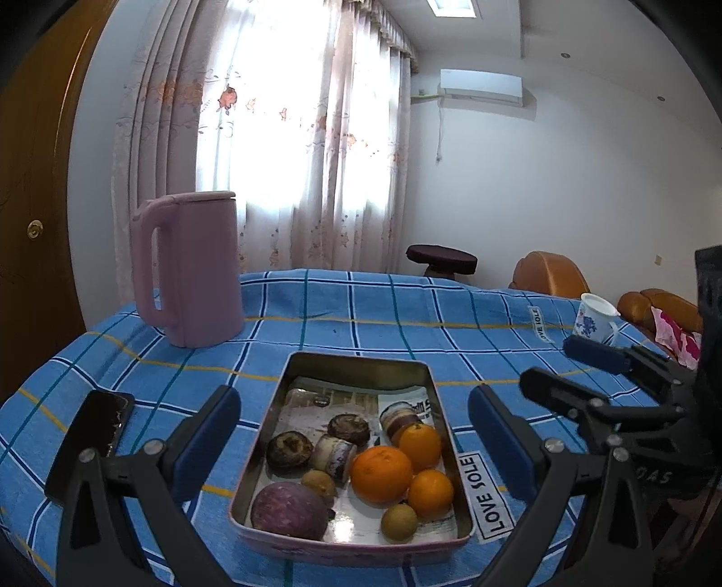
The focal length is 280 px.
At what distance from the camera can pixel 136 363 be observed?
28.0 centimetres

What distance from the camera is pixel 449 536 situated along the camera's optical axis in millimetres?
141

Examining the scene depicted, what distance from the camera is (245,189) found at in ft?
3.418

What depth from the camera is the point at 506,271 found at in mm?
2299

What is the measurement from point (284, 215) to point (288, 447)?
49.74 inches

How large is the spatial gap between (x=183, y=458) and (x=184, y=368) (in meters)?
0.288

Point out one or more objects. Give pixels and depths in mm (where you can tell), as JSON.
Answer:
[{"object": "purple passion fruit", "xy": [289, 510], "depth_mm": 123}, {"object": "pink kettle", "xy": [190, 271], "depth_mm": 315}, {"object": "white flowered cup", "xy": [594, 319]}, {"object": "pink metal tin", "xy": [357, 361], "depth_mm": 291}, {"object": "black phone", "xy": [95, 434]}]

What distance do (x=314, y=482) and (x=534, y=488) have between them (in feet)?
0.516

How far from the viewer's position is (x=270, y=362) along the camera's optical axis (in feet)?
1.105

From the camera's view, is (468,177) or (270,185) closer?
(270,185)

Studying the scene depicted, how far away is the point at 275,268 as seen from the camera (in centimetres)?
129.9

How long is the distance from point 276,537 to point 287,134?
1.412 meters

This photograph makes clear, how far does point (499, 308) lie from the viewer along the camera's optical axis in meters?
0.486

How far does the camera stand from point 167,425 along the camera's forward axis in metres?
0.208

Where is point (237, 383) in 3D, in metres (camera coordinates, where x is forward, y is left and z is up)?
(0.286, 0.131, -0.085)

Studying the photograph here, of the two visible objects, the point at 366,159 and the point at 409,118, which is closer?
the point at 366,159

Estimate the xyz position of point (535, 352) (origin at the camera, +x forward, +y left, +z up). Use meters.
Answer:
(0.402, -0.319, -0.077)

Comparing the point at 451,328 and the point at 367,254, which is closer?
the point at 451,328
